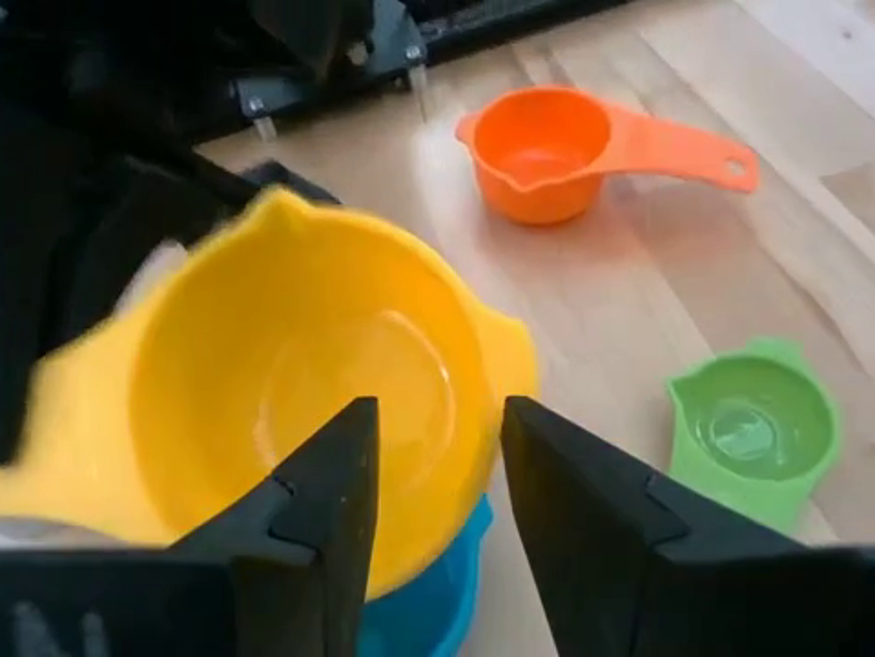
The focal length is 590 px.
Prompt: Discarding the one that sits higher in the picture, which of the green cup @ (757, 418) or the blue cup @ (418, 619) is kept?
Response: the blue cup

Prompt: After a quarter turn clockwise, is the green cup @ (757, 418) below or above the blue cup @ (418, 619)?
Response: below

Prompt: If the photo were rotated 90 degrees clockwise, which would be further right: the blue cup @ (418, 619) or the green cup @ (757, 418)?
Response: the green cup

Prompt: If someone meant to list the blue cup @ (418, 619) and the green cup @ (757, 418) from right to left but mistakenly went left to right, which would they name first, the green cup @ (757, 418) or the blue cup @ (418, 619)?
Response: the blue cup

